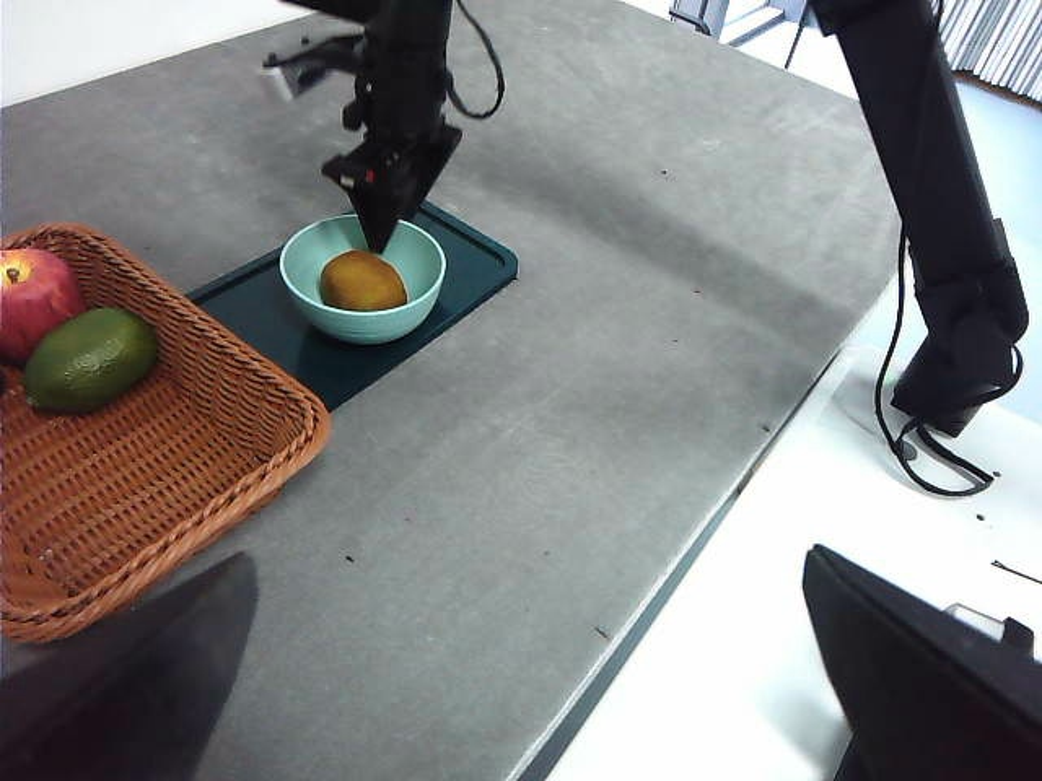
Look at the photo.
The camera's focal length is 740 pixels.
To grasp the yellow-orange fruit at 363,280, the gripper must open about 6.1 cm.
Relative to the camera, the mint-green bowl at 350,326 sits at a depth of 53.8 cm.
